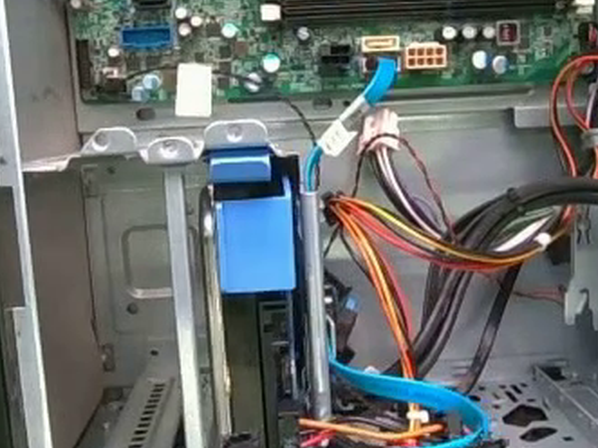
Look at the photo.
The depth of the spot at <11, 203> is 18.9 centimeters.
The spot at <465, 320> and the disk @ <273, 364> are 18.4 centimeters apart.
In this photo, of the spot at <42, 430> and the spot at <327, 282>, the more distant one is the spot at <327, 282>.
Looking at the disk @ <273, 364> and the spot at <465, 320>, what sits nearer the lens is the disk @ <273, 364>.
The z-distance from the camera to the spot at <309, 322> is 21.5 centimeters.
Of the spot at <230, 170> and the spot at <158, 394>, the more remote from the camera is the spot at <158, 394>.
